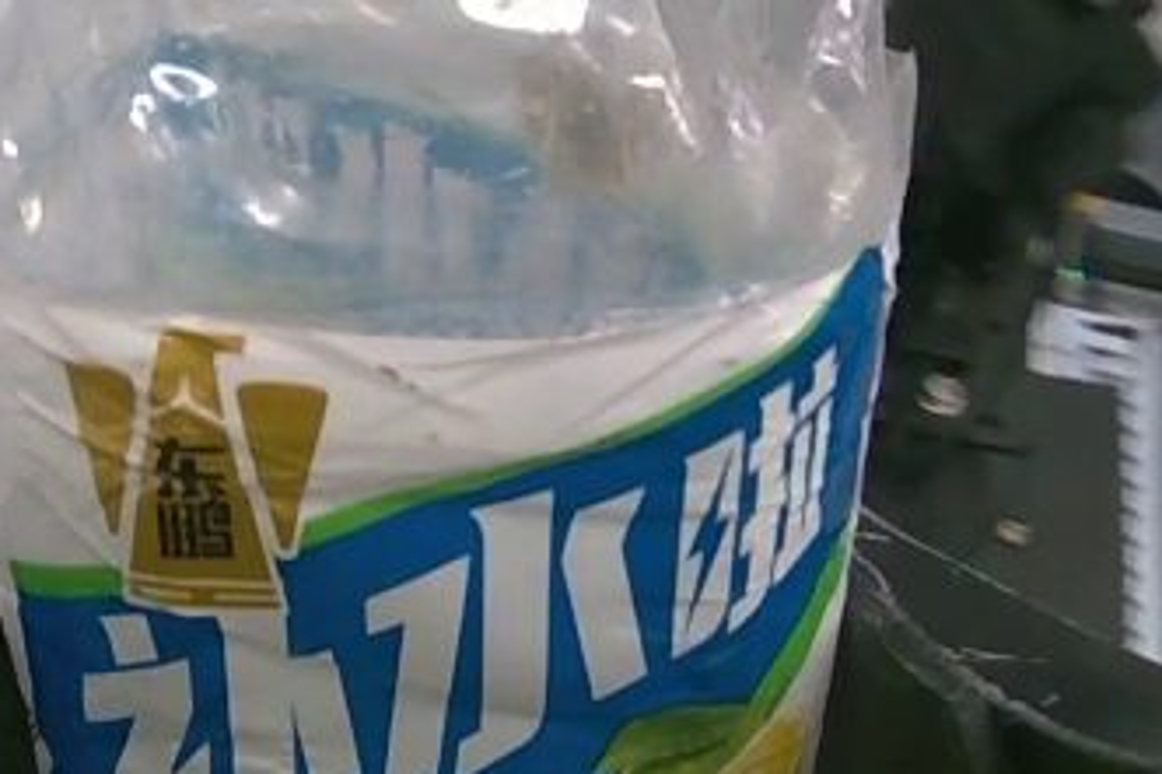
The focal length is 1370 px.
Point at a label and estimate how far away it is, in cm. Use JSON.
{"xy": [425, 646], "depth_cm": 8.3}
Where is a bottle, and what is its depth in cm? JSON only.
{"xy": [589, 351], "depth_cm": 7.7}
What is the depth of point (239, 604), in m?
0.083
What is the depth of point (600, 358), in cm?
7.8
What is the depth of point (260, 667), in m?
0.084
